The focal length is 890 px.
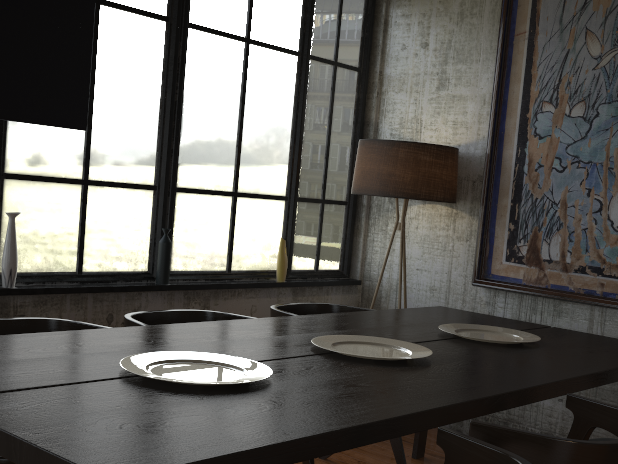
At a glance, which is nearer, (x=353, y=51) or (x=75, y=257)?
(x=75, y=257)

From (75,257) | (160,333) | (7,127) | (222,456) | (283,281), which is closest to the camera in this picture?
(222,456)

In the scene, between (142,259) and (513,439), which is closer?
(513,439)

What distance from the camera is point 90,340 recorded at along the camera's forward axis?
352 cm

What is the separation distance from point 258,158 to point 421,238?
55.5 inches

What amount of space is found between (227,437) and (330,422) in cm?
37

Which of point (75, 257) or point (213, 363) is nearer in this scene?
point (213, 363)

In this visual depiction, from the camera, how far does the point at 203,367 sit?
10.4ft

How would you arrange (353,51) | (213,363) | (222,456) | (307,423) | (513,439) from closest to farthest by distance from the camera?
(222,456), (307,423), (513,439), (213,363), (353,51)

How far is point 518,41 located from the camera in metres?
6.14

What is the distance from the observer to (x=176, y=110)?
222 inches

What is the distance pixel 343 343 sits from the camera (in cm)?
394

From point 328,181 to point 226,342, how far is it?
3.23 m

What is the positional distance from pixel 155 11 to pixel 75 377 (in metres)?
3.18

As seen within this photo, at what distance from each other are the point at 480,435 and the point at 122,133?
334cm

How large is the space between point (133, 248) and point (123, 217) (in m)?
0.21

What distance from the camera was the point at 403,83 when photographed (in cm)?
686

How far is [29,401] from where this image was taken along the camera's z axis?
253 centimetres

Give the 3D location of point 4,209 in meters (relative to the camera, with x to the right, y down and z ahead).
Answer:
(-1.65, -0.12, 4.87)

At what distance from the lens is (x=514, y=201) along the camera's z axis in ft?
20.1

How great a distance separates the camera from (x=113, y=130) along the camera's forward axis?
534 centimetres

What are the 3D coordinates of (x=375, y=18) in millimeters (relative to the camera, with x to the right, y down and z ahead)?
(523, -1668, 7016)

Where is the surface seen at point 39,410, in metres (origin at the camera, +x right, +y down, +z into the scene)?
(-0.74, 0.49, 2.44)
